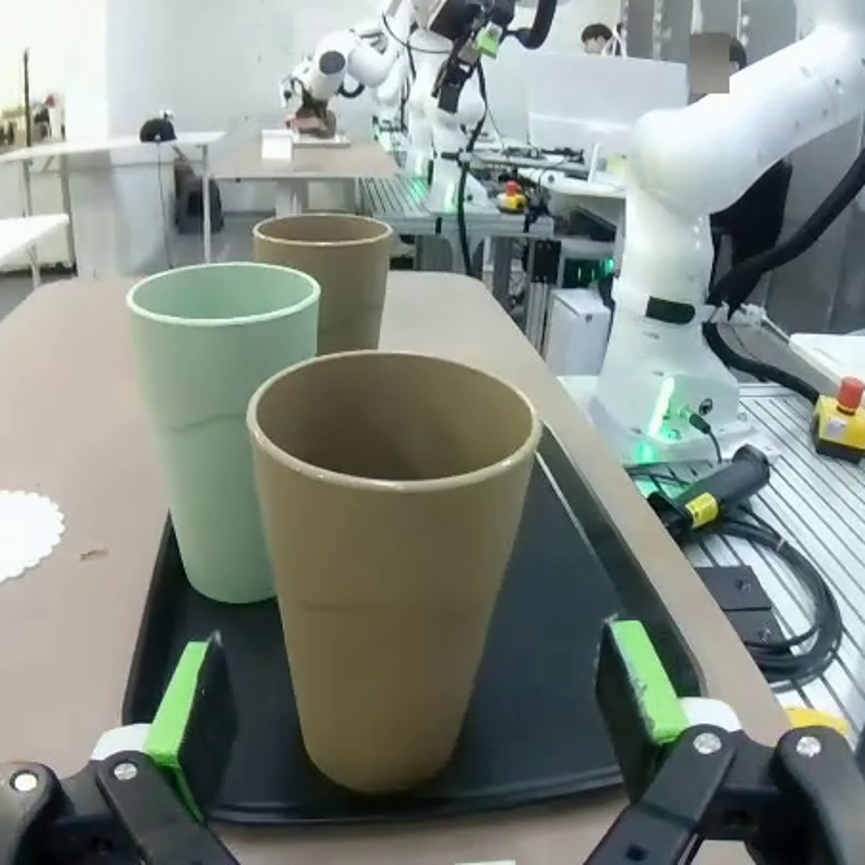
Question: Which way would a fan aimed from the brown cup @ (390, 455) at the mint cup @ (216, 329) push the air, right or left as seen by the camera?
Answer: left

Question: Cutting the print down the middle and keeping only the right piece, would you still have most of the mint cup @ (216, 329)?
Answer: no

